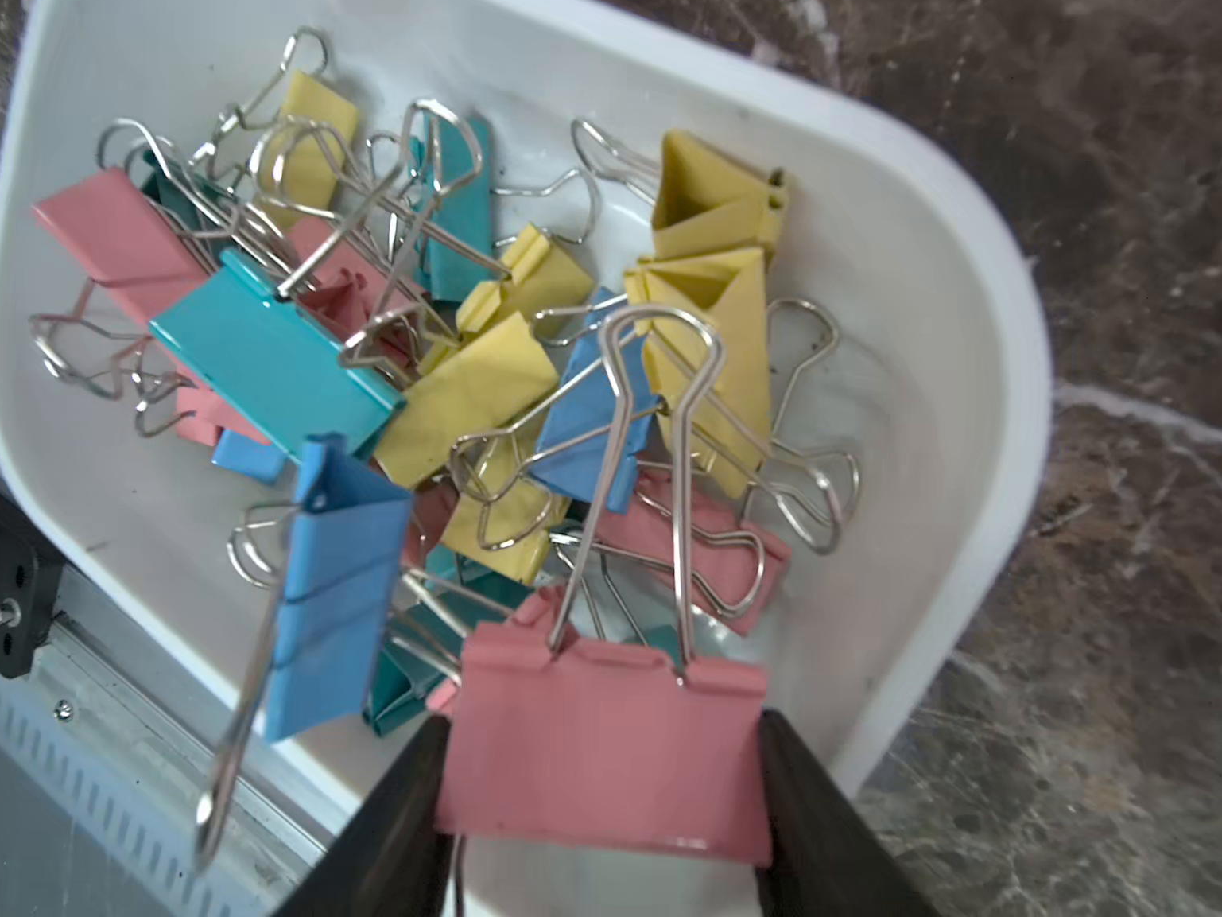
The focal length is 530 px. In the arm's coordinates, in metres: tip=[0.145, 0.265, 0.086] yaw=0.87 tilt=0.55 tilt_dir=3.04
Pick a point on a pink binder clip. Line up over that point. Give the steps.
Pink binder clip: at (606, 774)
Spot straight below the gripper: (598, 746)
Error right in the image ≈ 0.005 m
Error up in the image ≈ 0.005 m, ignoring height (the point only appears below the landing spot because of the viewpoint)
Image right, in the arm's axes = (cos(yaw), sin(yaw)) = (cos(0.87), sin(0.87)) = (0.645, 0.764)
Image up, in the arm's axes = (-sin(yaw), cos(yaw)) = (-0.764, 0.645)
Move = error right × image right + error up × image up = 0.005 × (0.645, 0.764) + 0.005 × (-0.764, 0.645) = (-0.001, 0.007) m
New position = tip + move = (0.145, 0.265) + (-0.001, 0.007) = (0.144, 0.272) m
Distance to move = √((-0.001)² + 0.007²) = 0.007 m
Lined up already (within 0.02 m)? 0.007 < 0.02, so yes
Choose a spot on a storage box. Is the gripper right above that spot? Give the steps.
Storage box: at (977, 310)
Spot straight below the gripper: (598, 746)
Error right in the image ≈ 0.058 m
Error up in the image ≈ 0.070 m
Image right, in the arm's axes = (cos(yaw), sin(yaw)) = (cos(0.87), sin(0.87)) = (0.645, 0.764)
Image up, in the arm's axes = (-sin(yaw), cos(yaw)) = (-0.764, 0.645)
Move = error right × image right + error up × image up = 0.058 × (0.645, 0.764) + 0.070 × (-0.764, 0.645) = (-0.016, 0.089) m
New position = tip + move = (0.145, 0.265) + (-0.016, 0.089) = (0.129, 0.354) m
Distance to move = √((-0.016)² + 0.089²) = 0.090 m
Lined up (within 0.02 m)? 0.090 ≥ 0.02, so no
